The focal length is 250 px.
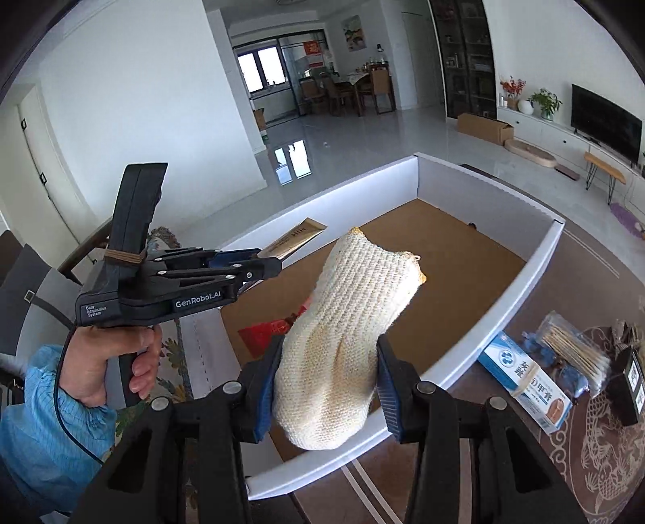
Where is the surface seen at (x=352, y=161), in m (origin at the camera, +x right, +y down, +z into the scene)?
(0.247, -1.073, 2.133)

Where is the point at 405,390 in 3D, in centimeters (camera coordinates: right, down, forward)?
(2.8, 4.0, 7.8)

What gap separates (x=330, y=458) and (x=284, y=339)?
98 millimetres

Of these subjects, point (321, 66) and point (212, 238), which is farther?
point (321, 66)

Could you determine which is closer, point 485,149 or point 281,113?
point 485,149

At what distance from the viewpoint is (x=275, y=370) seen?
9.7 cm

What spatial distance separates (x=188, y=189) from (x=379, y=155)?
5.664 ft

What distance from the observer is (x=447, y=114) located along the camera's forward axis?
8.424ft

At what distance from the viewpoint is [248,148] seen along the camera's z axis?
173.3 centimetres

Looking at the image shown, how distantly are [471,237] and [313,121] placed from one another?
4.462 m

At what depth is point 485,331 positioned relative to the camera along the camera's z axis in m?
0.163

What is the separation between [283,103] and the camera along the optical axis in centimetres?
424.6

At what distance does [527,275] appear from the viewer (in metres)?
0.184

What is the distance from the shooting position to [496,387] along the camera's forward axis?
209mm

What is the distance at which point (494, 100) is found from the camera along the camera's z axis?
72.00 inches

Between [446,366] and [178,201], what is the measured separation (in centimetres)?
208.0

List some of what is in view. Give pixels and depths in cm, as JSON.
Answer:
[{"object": "knitted glove", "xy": [347, 343], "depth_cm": 10.7}]

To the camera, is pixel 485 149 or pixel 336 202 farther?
pixel 485 149
